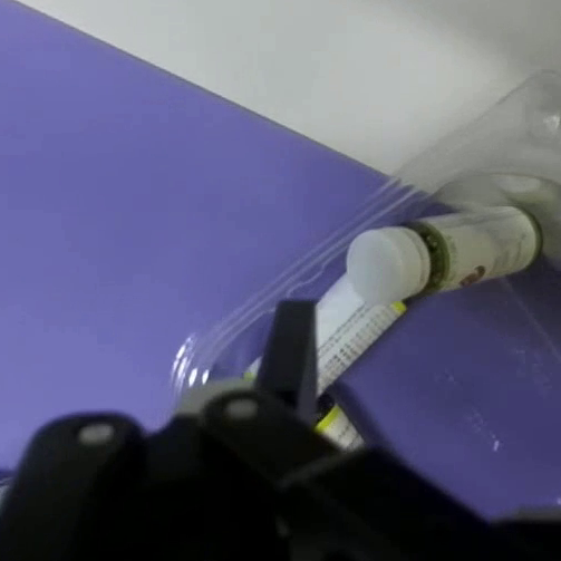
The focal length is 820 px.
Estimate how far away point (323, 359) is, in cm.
26.9
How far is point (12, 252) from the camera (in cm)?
28.0
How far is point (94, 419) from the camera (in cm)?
10.9
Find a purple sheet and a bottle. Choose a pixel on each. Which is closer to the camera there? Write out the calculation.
Purple sheet: at (18, 184), depth ≈ 27.8 cm
Bottle: at (439, 253), depth ≈ 24.0 cm
Depths: 24.0 < 27.8
Closer: bottle
